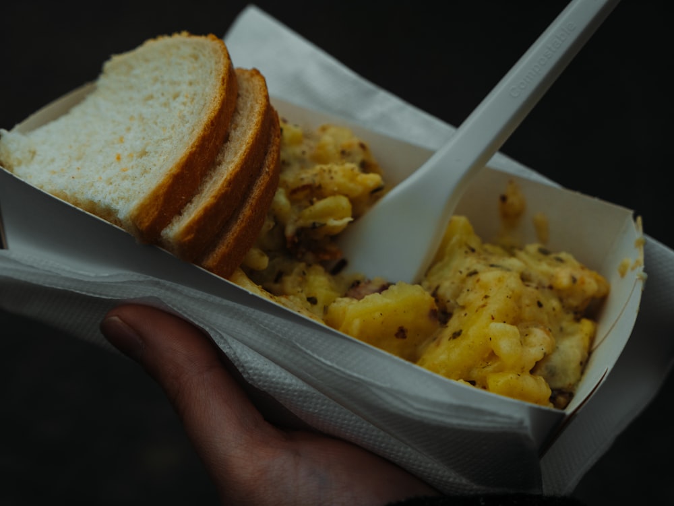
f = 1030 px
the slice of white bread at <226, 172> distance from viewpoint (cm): 33.9
